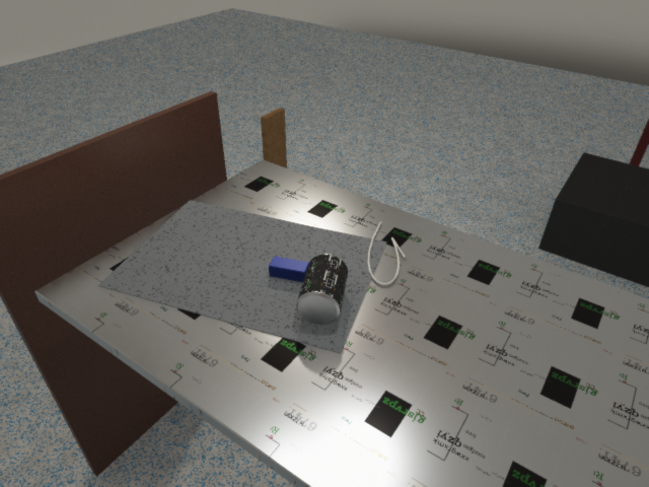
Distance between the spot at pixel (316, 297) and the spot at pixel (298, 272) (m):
0.123 m
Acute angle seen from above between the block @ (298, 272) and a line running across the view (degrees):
15°
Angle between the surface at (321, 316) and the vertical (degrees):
0°
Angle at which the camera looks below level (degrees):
37°
